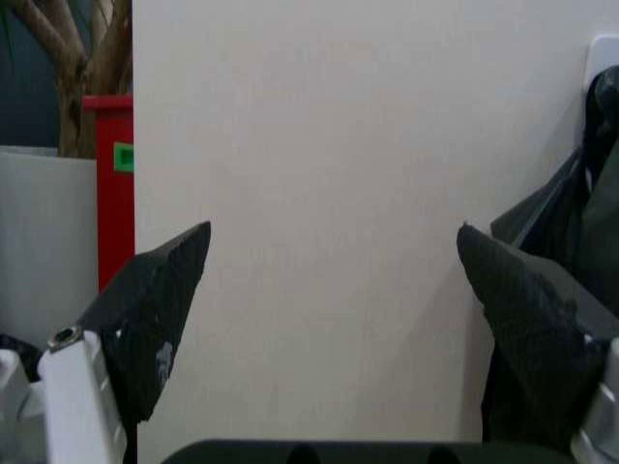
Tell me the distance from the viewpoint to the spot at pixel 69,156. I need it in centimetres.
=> 76.7 cm
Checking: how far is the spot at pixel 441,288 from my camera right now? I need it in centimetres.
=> 42.3 cm
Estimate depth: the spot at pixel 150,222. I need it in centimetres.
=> 44.7 cm
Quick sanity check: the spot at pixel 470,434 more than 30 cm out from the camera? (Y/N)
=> Y
